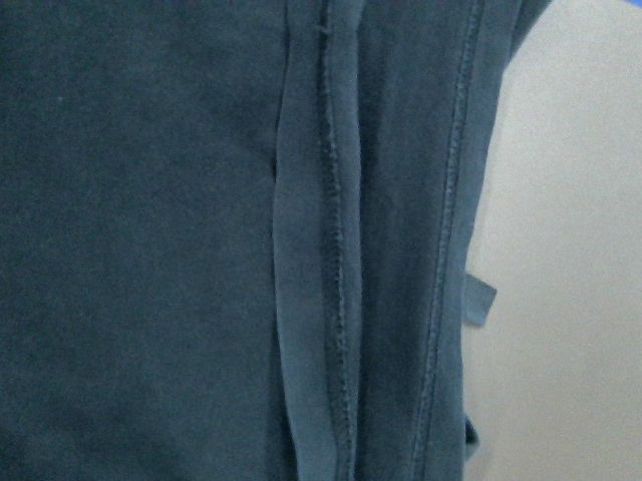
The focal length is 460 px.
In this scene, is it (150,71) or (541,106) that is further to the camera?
(541,106)

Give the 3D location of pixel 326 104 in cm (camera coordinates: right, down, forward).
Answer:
(0.1, -4.5, 15.6)

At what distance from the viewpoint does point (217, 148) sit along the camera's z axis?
0.502 feet

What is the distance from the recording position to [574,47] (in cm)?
18.7

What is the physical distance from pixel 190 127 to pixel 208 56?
0.02m

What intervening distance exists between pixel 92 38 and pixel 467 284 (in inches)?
6.10

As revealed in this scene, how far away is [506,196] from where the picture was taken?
18.4 centimetres

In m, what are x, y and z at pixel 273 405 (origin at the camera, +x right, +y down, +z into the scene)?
(-0.017, 0.057, 0.159)

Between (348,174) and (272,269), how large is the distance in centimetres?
4.2

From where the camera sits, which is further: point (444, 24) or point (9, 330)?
point (444, 24)

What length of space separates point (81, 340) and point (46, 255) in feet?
0.10

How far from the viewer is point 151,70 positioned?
0.15 m

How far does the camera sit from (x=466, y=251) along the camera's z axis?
0.17 m

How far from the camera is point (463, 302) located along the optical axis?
0.18 metres

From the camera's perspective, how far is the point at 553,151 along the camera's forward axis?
0.614 feet

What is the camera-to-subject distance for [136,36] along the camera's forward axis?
14.6cm

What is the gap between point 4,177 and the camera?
0.14m

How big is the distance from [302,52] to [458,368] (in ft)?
0.41

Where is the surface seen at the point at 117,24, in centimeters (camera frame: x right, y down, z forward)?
(-6.4, -6.7, 14.5)

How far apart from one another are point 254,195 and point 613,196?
0.15 meters
